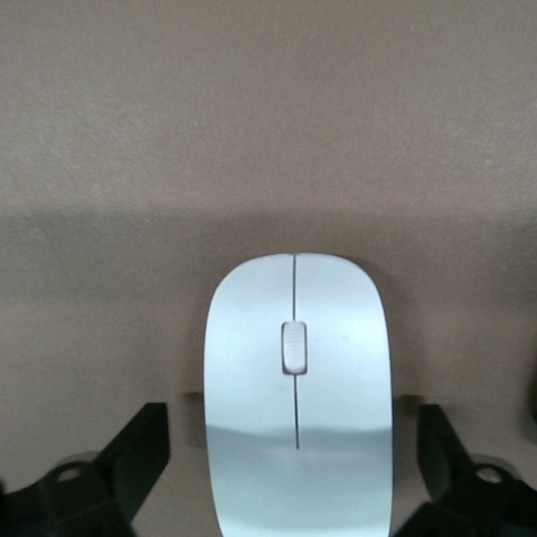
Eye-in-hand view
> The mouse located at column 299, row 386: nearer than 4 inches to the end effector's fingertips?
Yes.
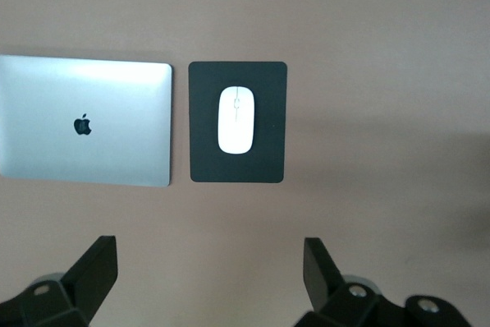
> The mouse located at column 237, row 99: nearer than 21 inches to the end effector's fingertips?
Yes.
